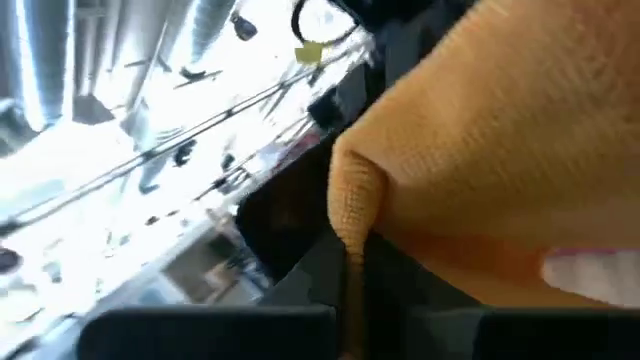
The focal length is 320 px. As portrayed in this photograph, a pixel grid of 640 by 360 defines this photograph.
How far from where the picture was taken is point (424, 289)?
63mm

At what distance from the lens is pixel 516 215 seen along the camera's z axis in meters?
0.098

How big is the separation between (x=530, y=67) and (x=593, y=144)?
0.027 meters

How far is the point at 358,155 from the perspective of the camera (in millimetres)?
92

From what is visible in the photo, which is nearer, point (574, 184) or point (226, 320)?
point (226, 320)

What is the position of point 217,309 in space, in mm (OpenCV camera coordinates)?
(-11, 13, 34)

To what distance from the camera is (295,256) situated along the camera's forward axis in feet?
0.362

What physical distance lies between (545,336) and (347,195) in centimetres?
5.9

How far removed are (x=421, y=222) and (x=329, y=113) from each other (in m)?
0.129

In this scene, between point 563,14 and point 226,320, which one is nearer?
point 226,320

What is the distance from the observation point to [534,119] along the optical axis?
0.266 ft

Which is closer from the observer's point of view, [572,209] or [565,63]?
[565,63]

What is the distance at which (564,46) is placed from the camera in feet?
0.239

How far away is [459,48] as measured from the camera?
0.082 metres

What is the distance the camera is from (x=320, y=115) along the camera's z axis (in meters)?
0.218

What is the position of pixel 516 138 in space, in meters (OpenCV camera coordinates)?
(0.051, -0.012, 0.084)

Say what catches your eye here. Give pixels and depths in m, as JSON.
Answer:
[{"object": "cloth", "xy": [353, 216], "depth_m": 0.090}]
